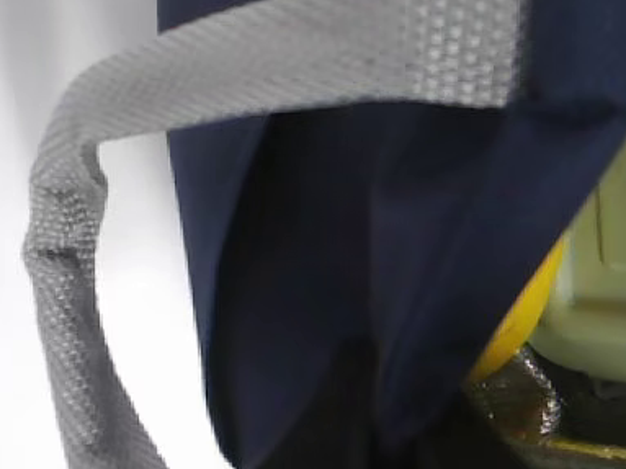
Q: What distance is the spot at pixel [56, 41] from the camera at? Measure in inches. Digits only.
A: 10.5
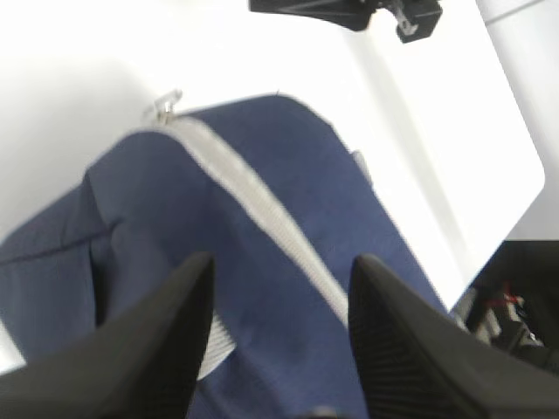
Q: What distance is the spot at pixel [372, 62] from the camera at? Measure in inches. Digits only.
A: 20.6
